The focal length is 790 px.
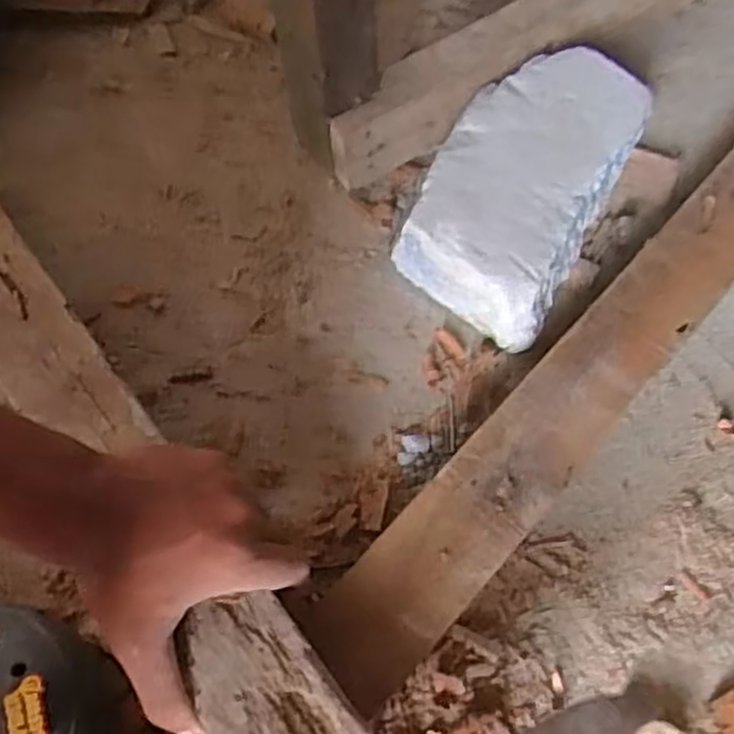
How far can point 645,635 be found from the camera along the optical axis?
457 mm

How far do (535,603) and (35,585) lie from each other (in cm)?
29.6

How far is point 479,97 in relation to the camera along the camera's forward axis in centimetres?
56.9

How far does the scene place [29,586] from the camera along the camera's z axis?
18.55 inches

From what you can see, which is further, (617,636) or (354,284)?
(354,284)

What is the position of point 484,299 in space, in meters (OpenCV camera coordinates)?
(0.076, -0.044, 0.512)

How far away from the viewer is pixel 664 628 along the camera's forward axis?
45.9cm

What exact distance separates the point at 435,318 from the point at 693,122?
0.924 ft

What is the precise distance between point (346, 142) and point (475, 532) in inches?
11.24

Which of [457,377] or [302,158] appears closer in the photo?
[457,377]

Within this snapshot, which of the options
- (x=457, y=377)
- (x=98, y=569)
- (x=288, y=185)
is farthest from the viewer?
(x=288, y=185)

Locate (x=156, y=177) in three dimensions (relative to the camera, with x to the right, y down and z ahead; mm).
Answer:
(-162, -146, 614)

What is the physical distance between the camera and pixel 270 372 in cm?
53.9

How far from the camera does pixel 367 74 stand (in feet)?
1.756

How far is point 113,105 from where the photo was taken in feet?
2.126

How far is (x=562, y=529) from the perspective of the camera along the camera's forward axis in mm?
485

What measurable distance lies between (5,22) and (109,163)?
17.4cm

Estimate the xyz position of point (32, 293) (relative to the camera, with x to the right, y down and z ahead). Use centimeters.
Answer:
(-21.1, -4.7, 50.3)

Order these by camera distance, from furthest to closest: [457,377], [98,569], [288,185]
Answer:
1. [288,185]
2. [457,377]
3. [98,569]

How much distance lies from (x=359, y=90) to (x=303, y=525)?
0.964 ft

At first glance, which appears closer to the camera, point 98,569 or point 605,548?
point 98,569

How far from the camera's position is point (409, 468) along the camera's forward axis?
19.65 inches

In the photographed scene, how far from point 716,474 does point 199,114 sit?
47.3cm
